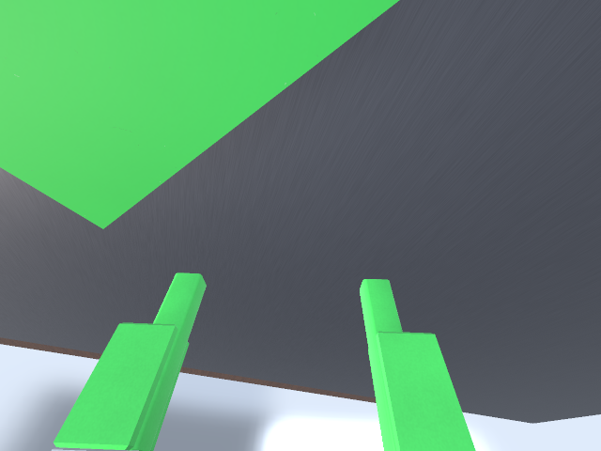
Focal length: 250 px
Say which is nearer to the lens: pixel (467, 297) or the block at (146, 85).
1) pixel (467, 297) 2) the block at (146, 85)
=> 2)
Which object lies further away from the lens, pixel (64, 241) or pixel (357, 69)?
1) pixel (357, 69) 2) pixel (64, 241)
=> 2)
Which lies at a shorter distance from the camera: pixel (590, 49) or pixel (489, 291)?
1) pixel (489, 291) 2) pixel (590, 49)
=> 2)
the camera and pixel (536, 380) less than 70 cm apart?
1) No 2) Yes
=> 2)
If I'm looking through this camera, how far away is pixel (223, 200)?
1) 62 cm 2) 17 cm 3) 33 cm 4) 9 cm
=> 2)
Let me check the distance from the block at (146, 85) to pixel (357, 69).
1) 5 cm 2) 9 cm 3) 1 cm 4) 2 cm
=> 2)
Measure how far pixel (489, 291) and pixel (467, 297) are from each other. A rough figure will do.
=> 2 cm.
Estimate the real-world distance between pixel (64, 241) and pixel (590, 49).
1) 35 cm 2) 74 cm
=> 1)
